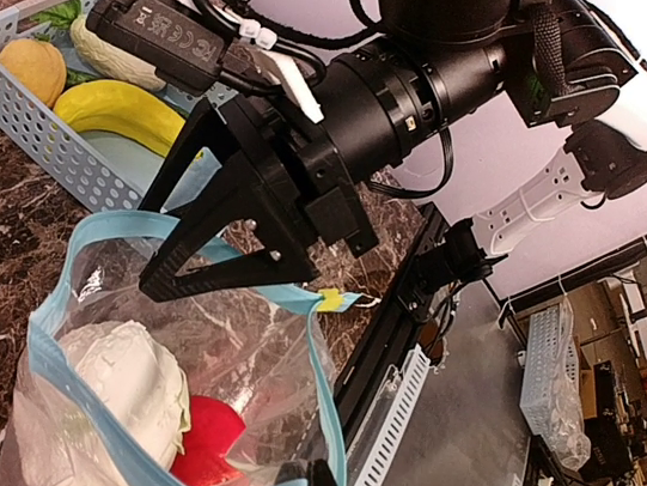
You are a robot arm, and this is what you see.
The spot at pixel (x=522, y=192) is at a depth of 18.6 in.
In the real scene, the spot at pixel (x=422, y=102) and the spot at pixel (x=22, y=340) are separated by 12.3 in, point to point.
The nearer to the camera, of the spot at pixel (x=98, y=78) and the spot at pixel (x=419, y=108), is the spot at pixel (x=419, y=108).
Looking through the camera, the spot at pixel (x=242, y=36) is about 5.1 in away.
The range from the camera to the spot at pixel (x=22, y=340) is 9.7 in.
